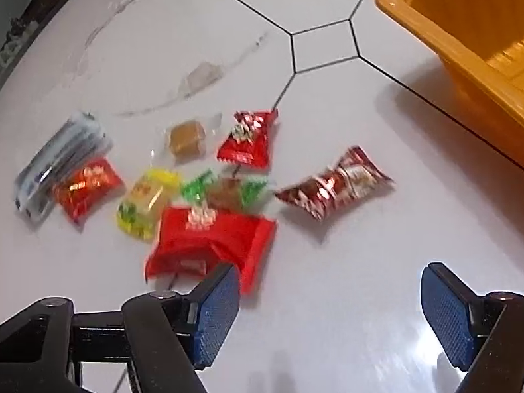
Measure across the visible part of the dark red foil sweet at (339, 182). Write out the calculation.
Actual size ~ 4.5 cm
Opposite edges: (300, 207), (373, 163)
Size in the image = sqrt((373 - 300)**2 + (207 - 163)**2) = 85 px
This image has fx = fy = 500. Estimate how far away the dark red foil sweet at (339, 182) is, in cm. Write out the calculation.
Depth = focal length * actual size / size in the image = 500 * 4.5 / 85 = 26.5 cm
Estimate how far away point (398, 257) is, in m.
0.233
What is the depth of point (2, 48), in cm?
209.8
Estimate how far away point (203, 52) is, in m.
0.380
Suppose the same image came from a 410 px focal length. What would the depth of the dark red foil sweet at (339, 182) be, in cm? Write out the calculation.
Depth = focal length * actual size / size in the image = 410 * 4.5 / 85 = 21.7 cm
